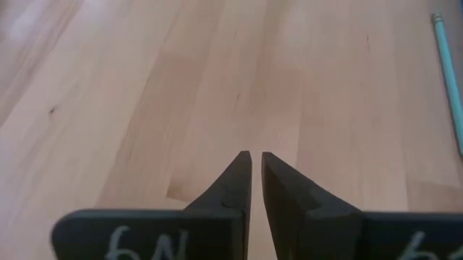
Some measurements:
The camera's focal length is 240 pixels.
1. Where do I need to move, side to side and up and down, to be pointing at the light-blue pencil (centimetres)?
22.6 centimetres right, 3.9 centimetres up
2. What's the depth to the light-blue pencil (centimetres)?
25.6 centimetres
